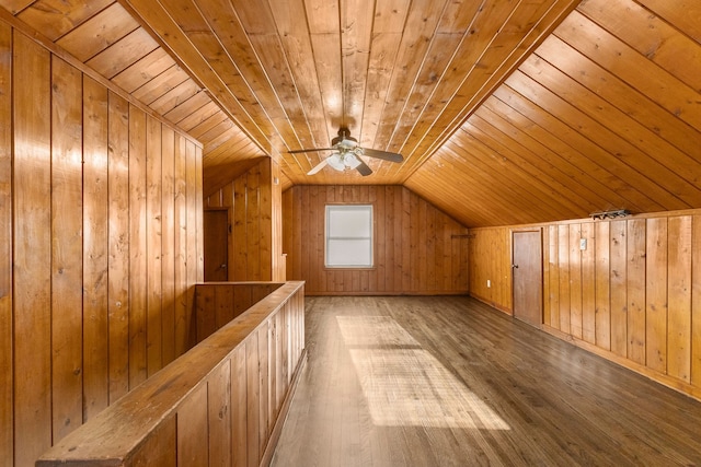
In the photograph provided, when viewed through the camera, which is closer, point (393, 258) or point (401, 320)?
point (401, 320)

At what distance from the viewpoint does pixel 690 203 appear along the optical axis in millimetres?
2604

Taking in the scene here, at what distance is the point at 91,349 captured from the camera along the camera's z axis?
204 cm

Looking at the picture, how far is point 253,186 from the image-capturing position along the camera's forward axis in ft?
16.3

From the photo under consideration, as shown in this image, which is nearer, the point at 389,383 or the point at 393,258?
the point at 389,383

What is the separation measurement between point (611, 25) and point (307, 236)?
20.6ft

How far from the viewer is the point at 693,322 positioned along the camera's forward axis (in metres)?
2.67

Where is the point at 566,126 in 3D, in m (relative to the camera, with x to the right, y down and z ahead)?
(1.62, -0.80, 2.56)

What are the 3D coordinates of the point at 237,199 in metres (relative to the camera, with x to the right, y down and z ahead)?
(-1.65, -0.50, 5.00)

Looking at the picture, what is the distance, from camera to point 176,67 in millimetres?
2342

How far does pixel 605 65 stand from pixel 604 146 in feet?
2.67

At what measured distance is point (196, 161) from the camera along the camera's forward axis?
11.5 ft

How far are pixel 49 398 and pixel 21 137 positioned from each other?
127cm

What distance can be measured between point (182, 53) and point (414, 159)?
3.38 m

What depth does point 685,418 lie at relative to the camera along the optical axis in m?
2.37

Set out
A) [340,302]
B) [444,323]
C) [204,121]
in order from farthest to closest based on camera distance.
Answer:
[340,302], [444,323], [204,121]

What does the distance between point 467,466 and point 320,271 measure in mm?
5667

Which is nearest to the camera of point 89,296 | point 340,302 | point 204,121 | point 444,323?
point 89,296

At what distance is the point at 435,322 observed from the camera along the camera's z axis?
5156 millimetres

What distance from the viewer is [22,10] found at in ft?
4.93

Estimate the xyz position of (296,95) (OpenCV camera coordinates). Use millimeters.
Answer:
(-437, -1113, 2764)

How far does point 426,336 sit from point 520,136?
8.67 ft

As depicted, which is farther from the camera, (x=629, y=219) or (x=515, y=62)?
(x=629, y=219)
